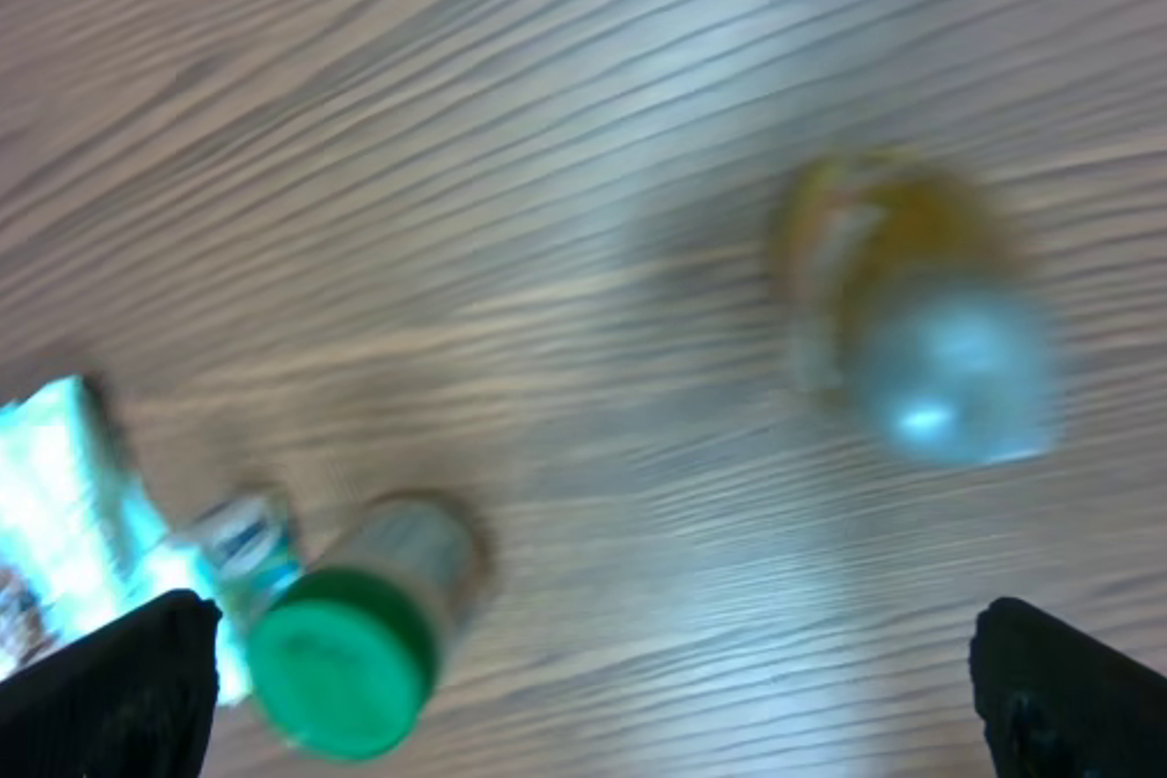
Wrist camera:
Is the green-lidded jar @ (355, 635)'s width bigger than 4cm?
yes

